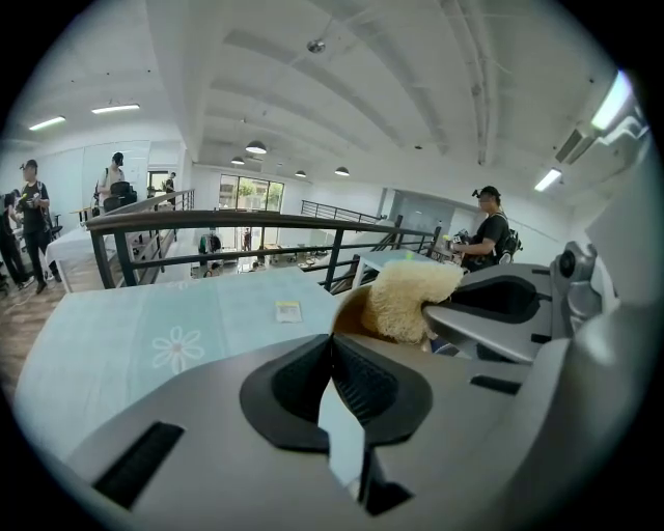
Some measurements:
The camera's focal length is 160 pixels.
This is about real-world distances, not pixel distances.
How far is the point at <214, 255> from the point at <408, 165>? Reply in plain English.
About 5.71 m apart.
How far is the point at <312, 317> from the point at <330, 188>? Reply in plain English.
About 6.74 m apart.
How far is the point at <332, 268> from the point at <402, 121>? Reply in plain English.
About 4.25 m apart.
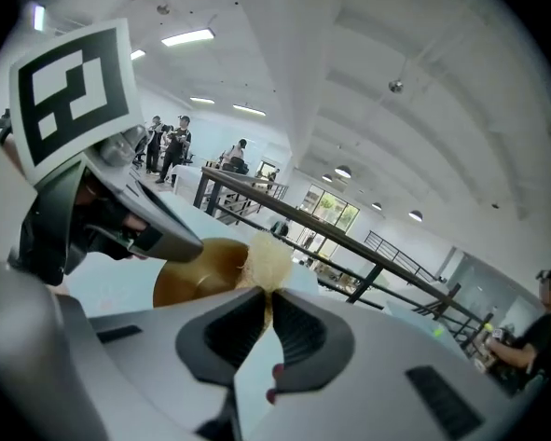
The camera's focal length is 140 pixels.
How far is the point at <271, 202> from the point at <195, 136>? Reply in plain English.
About 5.71 m apart.
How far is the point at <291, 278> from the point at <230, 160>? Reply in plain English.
About 2.63 m apart.
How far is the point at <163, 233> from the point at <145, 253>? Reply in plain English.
About 0.02 m apart.
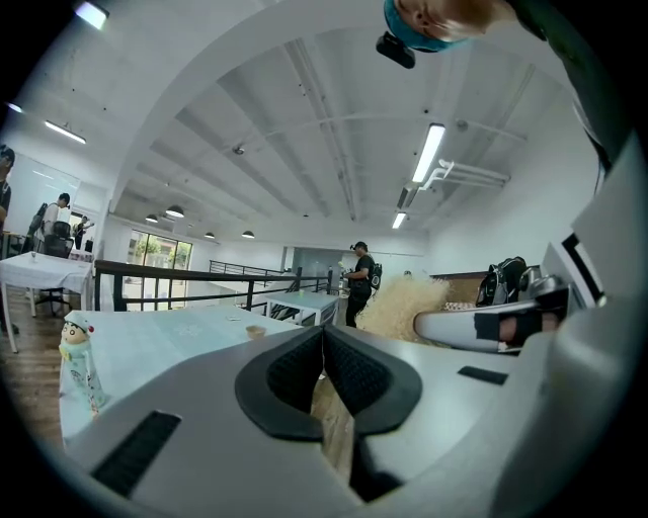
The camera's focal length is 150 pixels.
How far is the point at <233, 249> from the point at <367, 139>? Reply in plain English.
About 6.82 m apart.
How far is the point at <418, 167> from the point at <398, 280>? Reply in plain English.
About 2.62 m apart.
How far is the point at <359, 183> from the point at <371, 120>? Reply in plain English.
About 1.79 m apart.
